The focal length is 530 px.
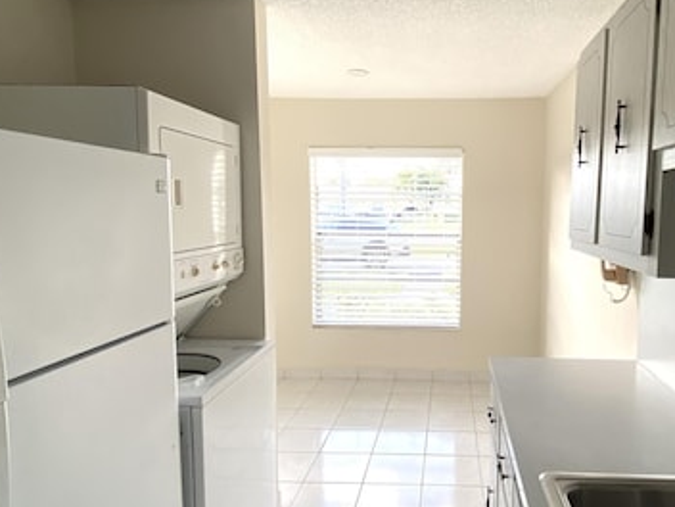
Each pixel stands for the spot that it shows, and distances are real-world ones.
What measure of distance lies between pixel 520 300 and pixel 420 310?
88 cm

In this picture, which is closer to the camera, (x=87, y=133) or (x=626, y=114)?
(x=626, y=114)

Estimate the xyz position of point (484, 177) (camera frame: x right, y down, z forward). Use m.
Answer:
(1.27, -0.64, 4.38)

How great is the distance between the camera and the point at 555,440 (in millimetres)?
1421

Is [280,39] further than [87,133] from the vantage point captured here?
Yes

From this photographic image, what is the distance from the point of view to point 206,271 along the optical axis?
2.27m

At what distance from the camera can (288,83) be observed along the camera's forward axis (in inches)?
161

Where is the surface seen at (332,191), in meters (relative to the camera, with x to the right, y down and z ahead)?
(0.00, -0.53, 4.68)

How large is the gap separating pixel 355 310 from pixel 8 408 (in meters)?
3.69

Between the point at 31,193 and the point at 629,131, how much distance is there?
151 cm

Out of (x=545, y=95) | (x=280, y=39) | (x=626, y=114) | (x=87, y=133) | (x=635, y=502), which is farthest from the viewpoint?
(x=545, y=95)

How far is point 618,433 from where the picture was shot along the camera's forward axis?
1.44 metres

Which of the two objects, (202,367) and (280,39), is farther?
(280,39)

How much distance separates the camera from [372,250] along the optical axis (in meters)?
4.64

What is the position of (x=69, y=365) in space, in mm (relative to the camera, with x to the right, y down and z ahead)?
(-580, 254, 1315)

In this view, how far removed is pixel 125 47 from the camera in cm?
274

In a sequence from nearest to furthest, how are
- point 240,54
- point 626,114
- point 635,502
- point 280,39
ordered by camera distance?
1. point 635,502
2. point 626,114
3. point 240,54
4. point 280,39

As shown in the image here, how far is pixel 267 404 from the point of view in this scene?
253cm

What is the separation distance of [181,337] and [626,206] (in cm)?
207

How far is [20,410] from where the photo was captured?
118 cm

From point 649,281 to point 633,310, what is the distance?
24cm

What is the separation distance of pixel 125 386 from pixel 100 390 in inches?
4.0

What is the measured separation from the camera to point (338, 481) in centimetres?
307
